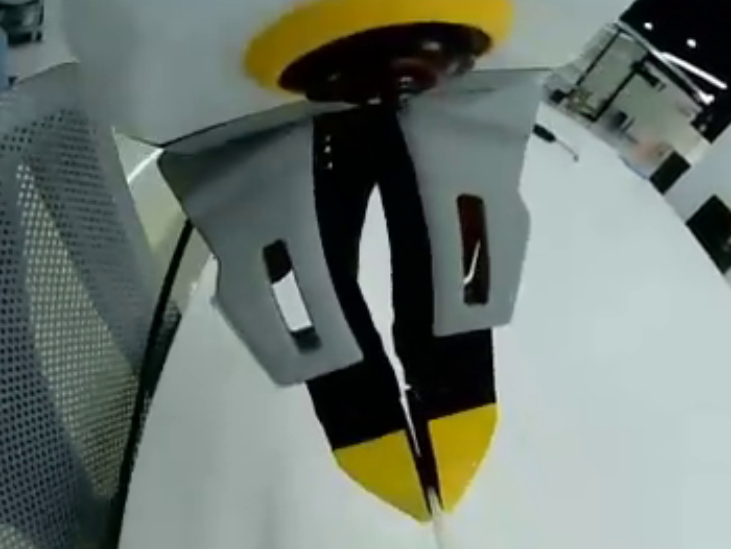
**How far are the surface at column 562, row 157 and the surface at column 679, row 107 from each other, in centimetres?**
494.5 cm

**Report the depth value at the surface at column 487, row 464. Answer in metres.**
0.246 m

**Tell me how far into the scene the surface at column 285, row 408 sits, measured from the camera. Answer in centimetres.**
23.0 cm

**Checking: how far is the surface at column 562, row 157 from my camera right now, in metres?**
0.925 m

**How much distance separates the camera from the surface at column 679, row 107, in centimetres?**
414.5 cm

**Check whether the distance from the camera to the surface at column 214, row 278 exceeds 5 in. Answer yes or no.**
yes

